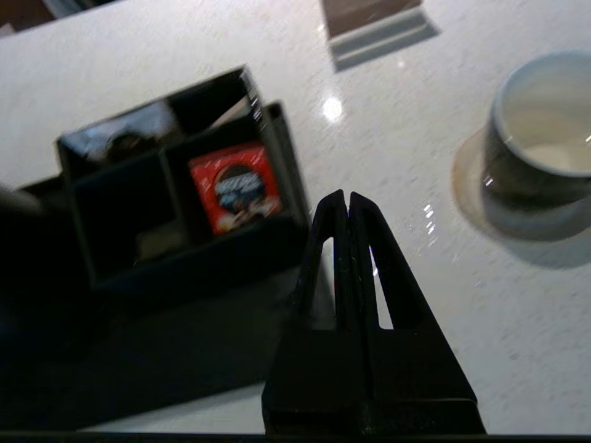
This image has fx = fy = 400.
How far from the camera would you say pixel (x=183, y=415) is?
roughly 32.1 cm
Pixel (x=245, y=179) and pixel (x=341, y=29): which one is nearer to the camera?
pixel (x=245, y=179)
Is pixel (x=526, y=90) further back in the scene than pixel (x=182, y=351)? (Y/N)
N
